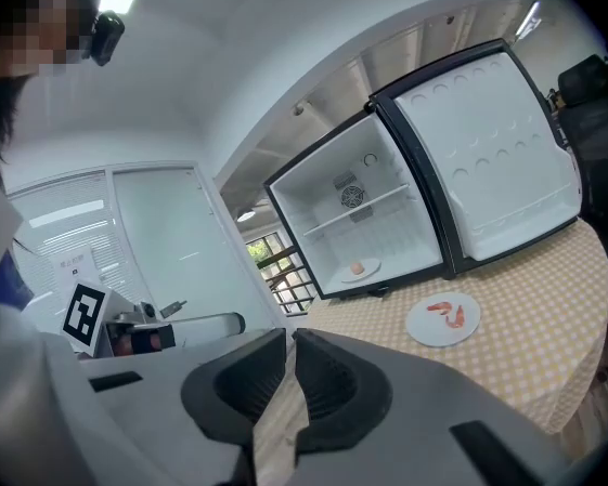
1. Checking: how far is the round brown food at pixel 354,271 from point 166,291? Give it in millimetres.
Close to 1364 millimetres.
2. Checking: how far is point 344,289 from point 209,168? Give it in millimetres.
Close to 2181 millimetres.
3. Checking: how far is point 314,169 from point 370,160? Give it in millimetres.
Close to 213 millimetres.
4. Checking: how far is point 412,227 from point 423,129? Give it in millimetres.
Close to 371 millimetres.
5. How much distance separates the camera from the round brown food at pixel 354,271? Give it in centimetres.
Roughly 54.9 centimetres from the viewpoint.
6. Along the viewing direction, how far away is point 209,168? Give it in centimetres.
Maybe 182.3 centimetres.
